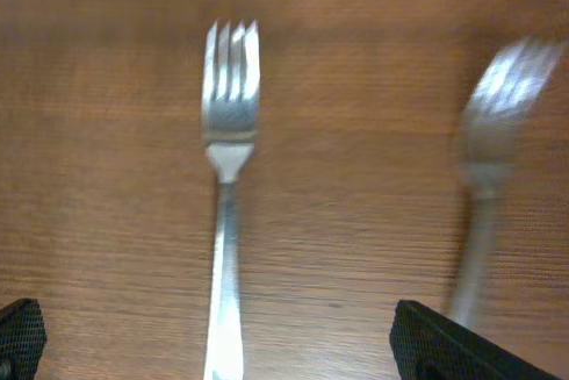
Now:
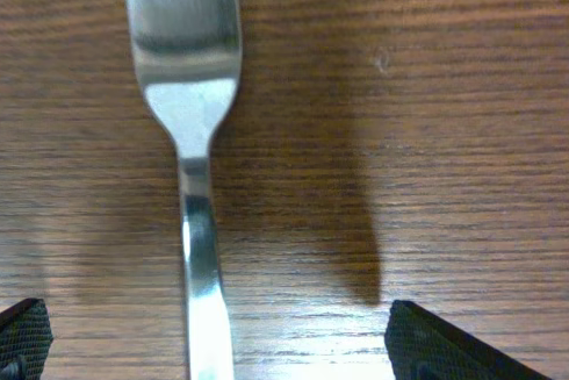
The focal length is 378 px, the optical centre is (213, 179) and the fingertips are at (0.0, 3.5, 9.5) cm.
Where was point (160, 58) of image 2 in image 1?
[216, 134]
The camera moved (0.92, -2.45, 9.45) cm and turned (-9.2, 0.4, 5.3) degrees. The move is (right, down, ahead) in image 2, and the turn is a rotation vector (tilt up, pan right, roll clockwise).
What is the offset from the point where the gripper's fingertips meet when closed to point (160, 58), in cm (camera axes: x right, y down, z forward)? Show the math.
In image 1: (216, 134)
Lens distortion: small
Corrected for the turn = (216, 134) rotated by (9.2, -0.4, -5.3) degrees = (206, 71)
Parallax in x = 206 - 160 = 46 px
Pixels from centre = 206 - 213 = -7 px
Depth = (focal length · move right - pixels from centre · move ahead) / parallax = (378 · 0.92 - (-7) · 9.45) / 46 = (347.76 - (-66.15)) / 46 = 413.91 / 46 = 9.0 cm
Right of the camera = (x - centre x) · depth / focal length = (160 - 213) · 9.0 / 378 = -1.3 cm
Down from the camera = (y - centre y) · depth / focal length = (58 - 179) · 9.0 / 378 = -2.9 cm
From the fingertips = (right, down, depth) - fingertips = (-1.3, -2.9, 9.0) - (0.0, 3.5, 9.5) = (-1.3, -6.4, -0.5) cm
Between the fingers? no
